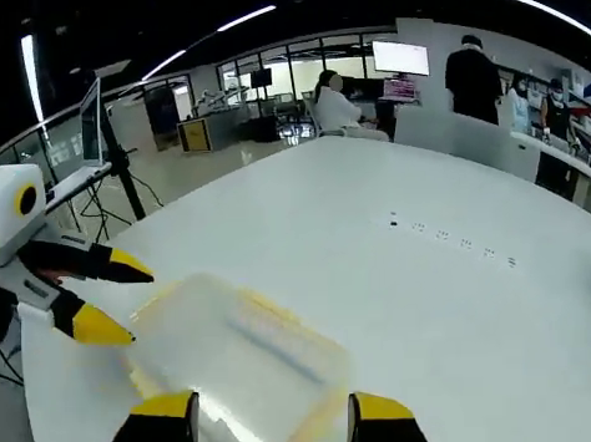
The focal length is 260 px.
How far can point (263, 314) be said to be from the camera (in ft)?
0.883

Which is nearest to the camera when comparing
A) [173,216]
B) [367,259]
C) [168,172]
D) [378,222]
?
[367,259]

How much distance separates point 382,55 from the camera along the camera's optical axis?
2073 mm

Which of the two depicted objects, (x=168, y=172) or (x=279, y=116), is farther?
(x=279, y=116)

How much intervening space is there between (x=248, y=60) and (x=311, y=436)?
6.192m

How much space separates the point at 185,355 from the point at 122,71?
599.3 centimetres

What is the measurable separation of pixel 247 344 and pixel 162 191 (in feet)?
9.926

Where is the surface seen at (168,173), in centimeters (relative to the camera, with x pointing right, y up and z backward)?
(-181.0, 75.3, -348.1)

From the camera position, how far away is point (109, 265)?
19.4 centimetres

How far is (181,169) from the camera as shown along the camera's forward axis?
352.8cm

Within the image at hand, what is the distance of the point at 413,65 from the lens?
2069mm

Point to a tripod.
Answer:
[116, 159]

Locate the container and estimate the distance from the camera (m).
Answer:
[237,366], 0.211 m

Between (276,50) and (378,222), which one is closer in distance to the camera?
(378,222)

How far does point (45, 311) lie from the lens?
0.108 metres

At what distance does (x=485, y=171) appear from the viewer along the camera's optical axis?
0.688 metres

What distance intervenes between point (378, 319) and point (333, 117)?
201.9 centimetres

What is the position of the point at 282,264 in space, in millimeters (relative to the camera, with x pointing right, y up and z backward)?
(-17, -58, -344)

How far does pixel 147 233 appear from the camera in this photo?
1.562 feet
